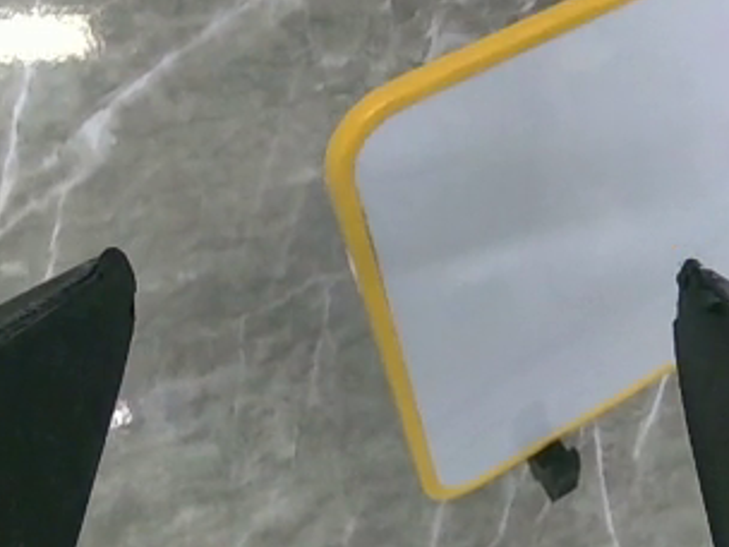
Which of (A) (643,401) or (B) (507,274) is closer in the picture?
(B) (507,274)

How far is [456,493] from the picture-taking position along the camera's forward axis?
1.212 feet

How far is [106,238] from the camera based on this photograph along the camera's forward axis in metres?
0.349

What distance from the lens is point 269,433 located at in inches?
14.73

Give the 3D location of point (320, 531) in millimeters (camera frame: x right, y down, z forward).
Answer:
(-17, 101, 385)

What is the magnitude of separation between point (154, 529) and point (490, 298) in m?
0.168

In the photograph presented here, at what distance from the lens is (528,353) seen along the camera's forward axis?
32.2 centimetres

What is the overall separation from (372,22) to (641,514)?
244 mm

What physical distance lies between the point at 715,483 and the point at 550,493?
0.267m

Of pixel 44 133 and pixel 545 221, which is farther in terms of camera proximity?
pixel 44 133

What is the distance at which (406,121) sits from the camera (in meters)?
0.214

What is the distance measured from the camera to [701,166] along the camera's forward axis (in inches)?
11.16

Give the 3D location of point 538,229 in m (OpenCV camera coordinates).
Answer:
(0.050, -0.013, 0.269)

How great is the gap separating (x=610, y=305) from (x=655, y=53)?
0.110 meters

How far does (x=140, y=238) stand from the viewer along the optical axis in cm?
35.2

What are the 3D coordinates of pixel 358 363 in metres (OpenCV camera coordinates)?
(-0.002, 0.035, 0.378)

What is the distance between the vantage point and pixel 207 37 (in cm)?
34.7

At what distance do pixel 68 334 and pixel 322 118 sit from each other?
0.241 m

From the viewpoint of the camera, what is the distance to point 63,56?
33.7 centimetres

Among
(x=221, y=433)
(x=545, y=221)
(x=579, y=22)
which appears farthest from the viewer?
(x=221, y=433)

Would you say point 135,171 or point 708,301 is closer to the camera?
point 708,301

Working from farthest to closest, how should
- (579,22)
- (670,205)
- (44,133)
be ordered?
(44,133) → (670,205) → (579,22)
